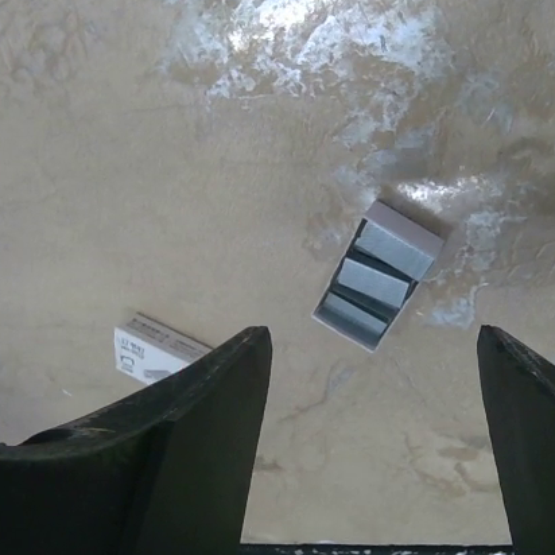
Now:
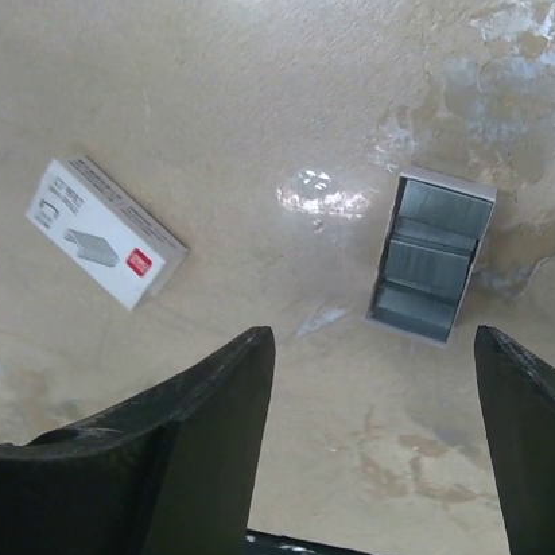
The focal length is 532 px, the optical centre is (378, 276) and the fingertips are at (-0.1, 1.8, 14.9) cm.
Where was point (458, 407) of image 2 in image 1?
[470, 417]
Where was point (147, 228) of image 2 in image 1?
[192, 352]
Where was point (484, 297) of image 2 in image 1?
[441, 331]
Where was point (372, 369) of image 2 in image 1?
[392, 405]
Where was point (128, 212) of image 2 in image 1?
[176, 345]
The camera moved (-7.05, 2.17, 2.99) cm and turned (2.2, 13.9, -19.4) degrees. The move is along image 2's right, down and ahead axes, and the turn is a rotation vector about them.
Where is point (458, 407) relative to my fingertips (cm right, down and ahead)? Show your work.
Match in image 1: (470, 417)
Lens distortion: small
With the camera's turn undone = (470, 417) rotated by (-2.2, -13.9, 19.4) degrees = (287, 440)
Shift in x = 287 - 458 = -171 px
Pixels from centre = 287 - 378 = -91 px
Depth = (focal length · move right - pixels from centre · move ahead) / shift = (532 · (-7.05) - (-91) · 2.99) / (-171) = (-3750.6 - (-272.09)) / (-171) = -3478.51 / (-171) = 20.3 cm
Right of the camera = (x - centre x) · depth / focal length = (458 - 378) · 20.3 / 532 = 3.1 cm
Down from the camera = (y - centre y) · depth / focal length = (407 - 276) · 20.3 / 532 = 5.0 cm
Offset = (right, down, depth) - fingertips = (3.1, 5.0, 20.3) - (-0.1, 1.8, 14.9) = (3.2, 3.2, 5.4) cm
Between the fingers? no
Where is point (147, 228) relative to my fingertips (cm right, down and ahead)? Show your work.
Match in image 1: (192, 352)
Lens distortion: small
With the camera's turn undone = (192, 352) rotated by (-2.2, -13.9, 19.4) degrees = (10, 285)
Shift in x = 10 - 147 = -137 px
Pixels from centre = 10 - 378 = -368 px
Depth = (focal length · move right - pixels from centre · move ahead) / shift = (532 · (-7.05) - (-368) · 2.99) / (-137) = (-3750.6 - (-1100.32)) / (-137) = -2650.28 / (-137) = 19.3 cm
Right of the camera = (x - centre x) · depth / focal length = (147 - 378) · 19.3 / 532 = -8.4 cm
Down from the camera = (y - centre y) · depth / focal length = (228 - 276) · 19.3 / 532 = -1.7 cm
Offset = (right, down, depth) - fingertips = (-8.4, -1.7, 19.3) - (-0.1, 1.8, 14.9) = (-8.3, -3.5, 4.4) cm
Between the fingers? no
